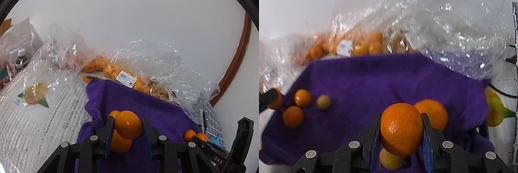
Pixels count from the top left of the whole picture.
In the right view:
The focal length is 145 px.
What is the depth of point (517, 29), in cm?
19.2
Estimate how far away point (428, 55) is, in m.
0.22
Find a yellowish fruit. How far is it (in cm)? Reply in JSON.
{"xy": [390, 159], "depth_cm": 12.6}
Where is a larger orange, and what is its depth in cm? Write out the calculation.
Position in the image: (435, 111)
Edge pixels: (423, 100), (446, 126)
Apparent size = sqrt((446 - 423)^2 + (126 - 100)^2) = 35 px
True size: about 3.7 cm
Distance from the camera = focal length * true size / apparent size = 145 * 3.7 / 35 = 15.3 cm
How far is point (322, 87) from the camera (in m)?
0.26
